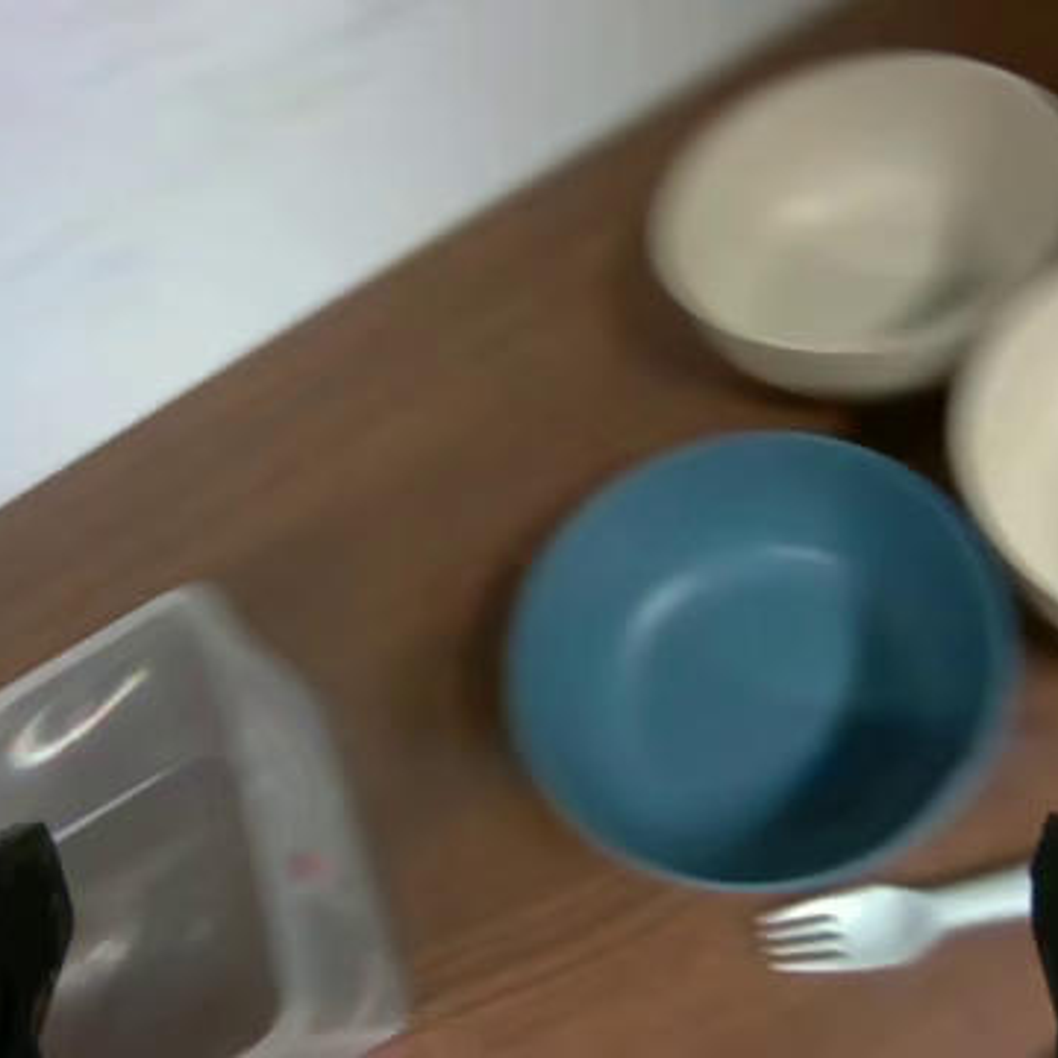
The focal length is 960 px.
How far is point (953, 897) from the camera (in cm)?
32.1
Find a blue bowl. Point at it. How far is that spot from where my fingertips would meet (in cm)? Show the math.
Where the fingertips would meet: pixel (521, 875), depth ≈ 9.5 cm
Blue bowl: pixel (762, 665), depth ≈ 38.8 cm
Forward = object depth − fingertip depth = 38.8 − 9.5 = 29.3 cm
Right of the fingertips ≈ 9.7 cm
Down from the fingertips ≈ 2.2 cm
Total distance = √(forward² + right² + down²) = √(29.3² + 9.7² + 2.2²) = 30.9 cm
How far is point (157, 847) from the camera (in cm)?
45.3
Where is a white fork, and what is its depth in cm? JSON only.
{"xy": [868, 927], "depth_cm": 32.7}
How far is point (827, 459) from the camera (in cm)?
36.1
